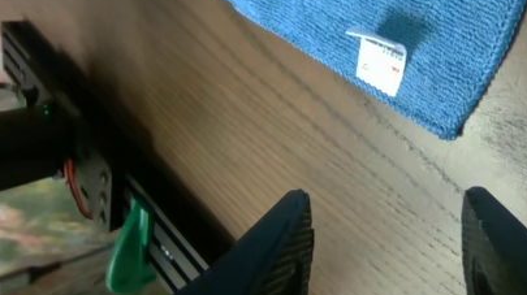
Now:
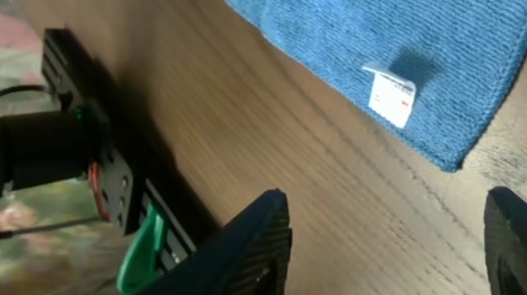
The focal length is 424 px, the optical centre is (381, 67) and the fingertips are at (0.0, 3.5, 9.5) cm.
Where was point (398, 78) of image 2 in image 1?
[387, 42]
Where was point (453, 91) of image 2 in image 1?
[448, 52]
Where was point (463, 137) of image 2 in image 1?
[462, 101]
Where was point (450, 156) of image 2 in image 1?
[449, 123]
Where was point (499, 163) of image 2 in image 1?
[502, 126]
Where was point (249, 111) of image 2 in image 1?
[227, 91]
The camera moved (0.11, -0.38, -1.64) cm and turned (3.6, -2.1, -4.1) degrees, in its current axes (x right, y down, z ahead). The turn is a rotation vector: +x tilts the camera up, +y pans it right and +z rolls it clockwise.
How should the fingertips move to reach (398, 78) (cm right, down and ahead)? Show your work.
In image 1: (387, 42)
Lens distortion: small
With the camera's turn undone = (387, 42) rotated by (-3.6, 2.1, 4.1) degrees = (403, 70)
Shift in y = 70 - 78 = -8 px, too small to triangulate
Depth by eye ≈ 17.6 cm
Right of the camera = (x - centre x) · depth / focal length = (398 - 381) · 17.6 / 424 = 0.7 cm
Down from the camera = (y - centre y) · depth / focal length = (78 - 67) · 17.6 / 424 = 0.5 cm
From the fingertips = (right, down, depth) - fingertips = (0.7, 0.5, 17.6) - (0.0, 3.5, 9.5) = (0.7, -3.0, 8.1) cm
Between the fingers? no
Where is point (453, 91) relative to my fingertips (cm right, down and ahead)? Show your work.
In image 1: (448, 52)
Lens distortion: small
With the camera's turn undone = (448, 52) rotated by (-3.6, 2.1, 4.1) degrees = (464, 84)
Shift in x = 464 - 453 = 11 px
Pixels from centre = 464 - 381 = 83 px
Depth = (focal length · move right - pixels from centre · move ahead) / shift = (424 · 0.11 - 83 · (-1.64)) / 11 = (46.64 - (-136.12)) / 11 = 182.76 / 11 = 16.6 cm
Right of the camera = (x - centre x) · depth / focal length = (453 - 381) · 16.6 / 424 = 2.8 cm
Down from the camera = (y - centre y) · depth / focal length = (91 - 67) · 16.6 / 424 = 0.9 cm
From the fingertips = (right, down, depth) - fingertips = (2.8, 0.9, 16.6) - (0.0, 3.5, 9.5) = (2.8, -2.6, 7.1) cm
Between the fingers? no
